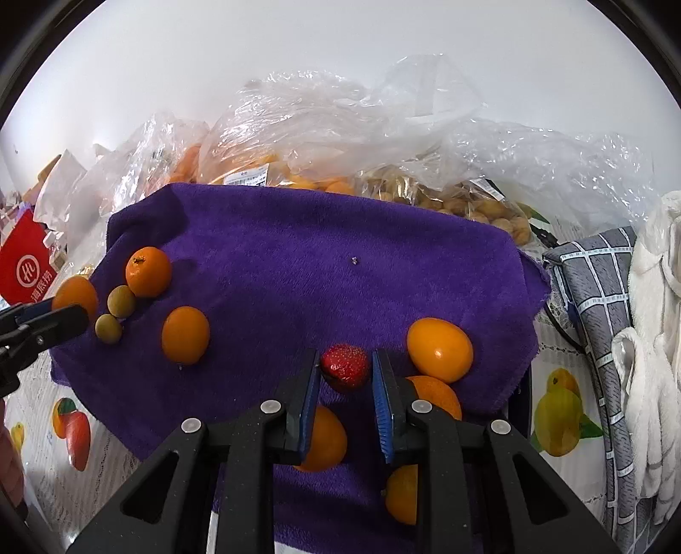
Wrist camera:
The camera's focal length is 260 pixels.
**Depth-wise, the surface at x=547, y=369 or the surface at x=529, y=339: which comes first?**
surface at x=529, y=339

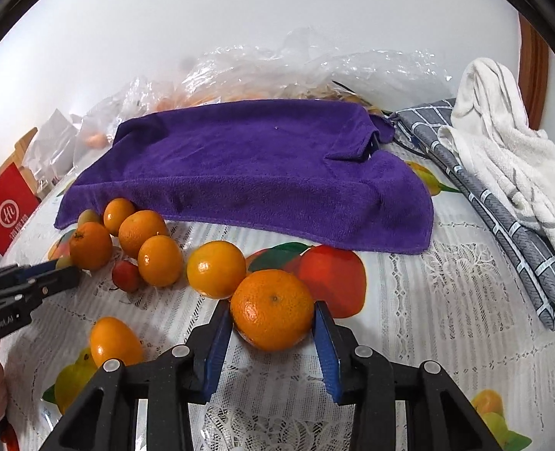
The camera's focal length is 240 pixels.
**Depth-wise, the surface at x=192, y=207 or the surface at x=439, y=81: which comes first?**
surface at x=192, y=207

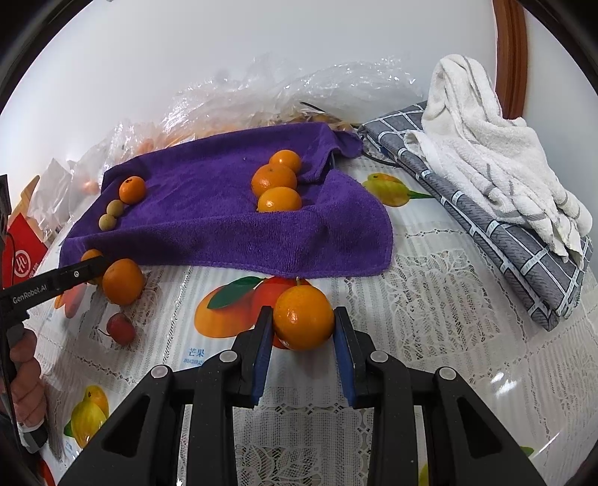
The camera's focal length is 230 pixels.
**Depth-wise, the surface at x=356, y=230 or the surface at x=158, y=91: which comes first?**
surface at x=356, y=230

